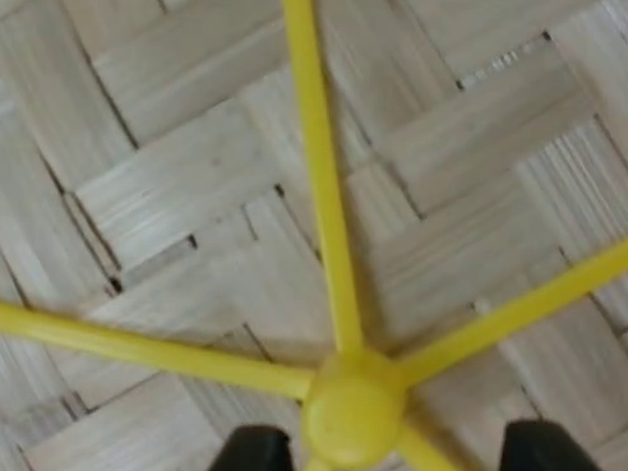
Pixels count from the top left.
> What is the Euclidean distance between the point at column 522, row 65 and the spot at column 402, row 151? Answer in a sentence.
A straight line from the point at column 522, row 65 to the spot at column 402, row 151 would be 0.9 in long.
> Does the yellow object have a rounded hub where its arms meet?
Yes
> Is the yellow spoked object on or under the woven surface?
On
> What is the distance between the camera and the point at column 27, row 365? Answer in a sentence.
Seen from the camera, the point at column 27, row 365 lies at a depth of 7.4 in.
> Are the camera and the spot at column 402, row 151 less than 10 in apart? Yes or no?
Yes.
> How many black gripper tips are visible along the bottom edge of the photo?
Two
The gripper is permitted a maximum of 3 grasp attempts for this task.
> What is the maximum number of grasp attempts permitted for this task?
The maximum permitted is 3 grasp attempts.
